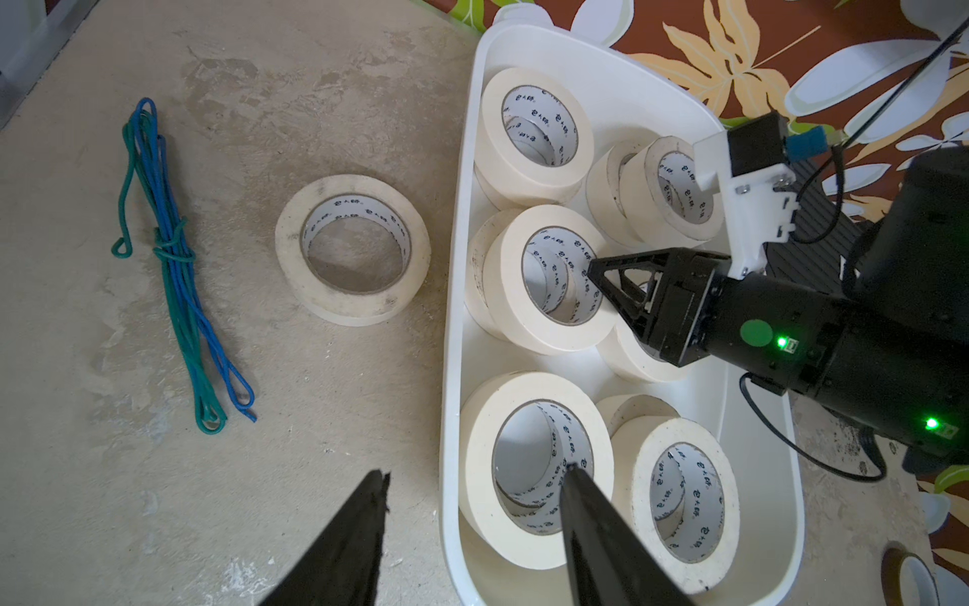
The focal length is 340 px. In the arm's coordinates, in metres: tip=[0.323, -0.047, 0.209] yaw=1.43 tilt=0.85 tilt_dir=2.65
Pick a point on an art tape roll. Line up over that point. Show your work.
Art tape roll: at (341, 196)
Going straight down, the gripper lands at: (390, 441)
Offset right in the picture ≈ -0.057 m
Offset up in the picture ≈ 0.173 m
Picture right, in the arm's axes = (cos(yaw), sin(yaw)) = (cos(1.43), sin(1.43)) = (0.140, 0.990)
Picture up, in the arm's axes = (-sin(yaw), cos(yaw)) = (-0.990, 0.140)
Move = offset right * picture right + offset up * picture up = -0.057 * (0.140, 0.990) + 0.173 * (-0.990, 0.140) = (-0.179, -0.032) m
Goal = tip + move = (0.323, -0.047) + (-0.179, -0.032) = (0.144, -0.079) m
Distance to move = sqrt((-0.179)^2 + (-0.032)^2) = 0.182 m
Already lined up (within 0.02 m)? 0.182 >= 0.02, so no
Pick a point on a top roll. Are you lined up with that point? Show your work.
Top roll: at (536, 146)
Going straight down, the gripper lands at: (390, 441)
Offset right in the picture ≈ 0.132 m
Offset up in the picture ≈ 0.284 m
Picture right, in the arm's axes = (cos(yaw), sin(yaw)) = (cos(1.43), sin(1.43)) = (0.140, 0.990)
Picture up, in the arm's axes = (-sin(yaw), cos(yaw)) = (-0.990, 0.140)
Move = offset right * picture right + offset up * picture up = 0.132 * (0.140, 0.990) + 0.284 * (-0.990, 0.140) = (-0.263, 0.170) m
Goal = tip + move = (0.323, -0.047) + (-0.263, 0.170) = (0.060, 0.123) m
Distance to move = sqrt((-0.263)^2 + 0.170^2) = 0.313 m
Lined up (within 0.02 m)? 0.313 >= 0.02, so no
